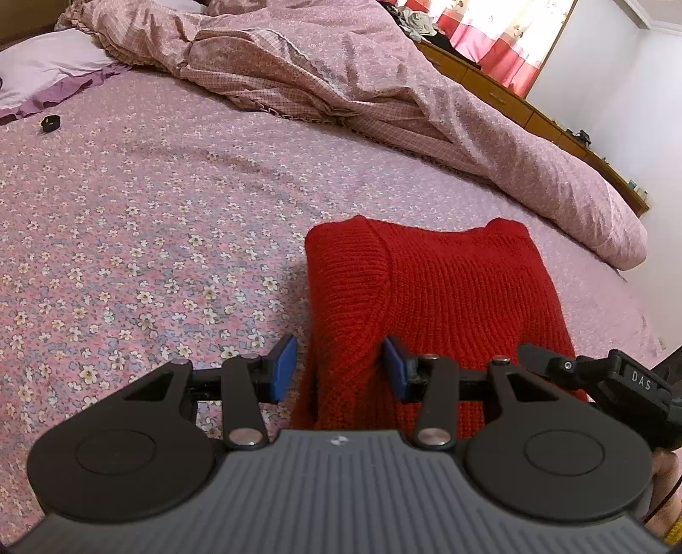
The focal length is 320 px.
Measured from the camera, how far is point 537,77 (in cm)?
195.3

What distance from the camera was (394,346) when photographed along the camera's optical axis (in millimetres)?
128

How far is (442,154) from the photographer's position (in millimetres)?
576

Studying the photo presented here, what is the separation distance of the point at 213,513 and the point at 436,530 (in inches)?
1.41

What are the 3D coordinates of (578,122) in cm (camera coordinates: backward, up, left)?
(-199.2, 127.4, -207.6)

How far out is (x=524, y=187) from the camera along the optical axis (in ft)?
1.995

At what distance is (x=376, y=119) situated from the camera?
528mm

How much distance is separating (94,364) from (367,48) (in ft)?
2.276

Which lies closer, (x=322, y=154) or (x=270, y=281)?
(x=270, y=281)

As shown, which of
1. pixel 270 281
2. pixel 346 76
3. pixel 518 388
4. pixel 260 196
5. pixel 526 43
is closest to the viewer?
pixel 518 388

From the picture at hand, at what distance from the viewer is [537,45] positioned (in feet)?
5.652

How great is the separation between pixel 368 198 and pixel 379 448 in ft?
1.203

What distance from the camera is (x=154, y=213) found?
23.8cm

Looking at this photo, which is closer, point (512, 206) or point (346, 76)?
point (346, 76)

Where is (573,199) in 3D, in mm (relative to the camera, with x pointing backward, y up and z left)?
(-611, 167, -562)

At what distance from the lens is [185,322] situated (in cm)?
18.4

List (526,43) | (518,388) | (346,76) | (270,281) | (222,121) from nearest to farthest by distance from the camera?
1. (518,388)
2. (270,281)
3. (222,121)
4. (346,76)
5. (526,43)

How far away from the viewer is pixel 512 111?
192.1 centimetres

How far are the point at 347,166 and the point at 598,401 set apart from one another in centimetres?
41.2

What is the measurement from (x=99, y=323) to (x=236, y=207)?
6.67 inches

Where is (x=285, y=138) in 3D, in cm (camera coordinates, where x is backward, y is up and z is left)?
(-44.0, 19.2, 8.2)

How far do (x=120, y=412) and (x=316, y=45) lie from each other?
624mm

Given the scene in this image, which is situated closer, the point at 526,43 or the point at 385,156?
the point at 385,156
